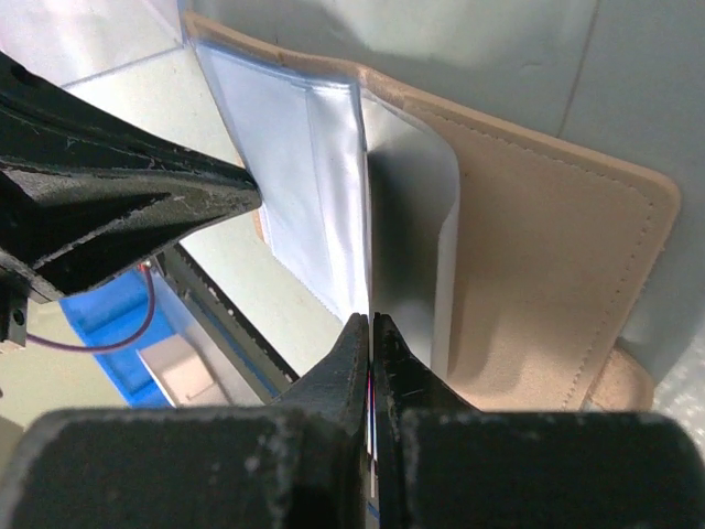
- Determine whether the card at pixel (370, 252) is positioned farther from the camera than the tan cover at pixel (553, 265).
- yep
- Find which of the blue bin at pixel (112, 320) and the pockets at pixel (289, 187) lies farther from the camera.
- the blue bin
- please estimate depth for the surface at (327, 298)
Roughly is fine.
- approx. 189 mm
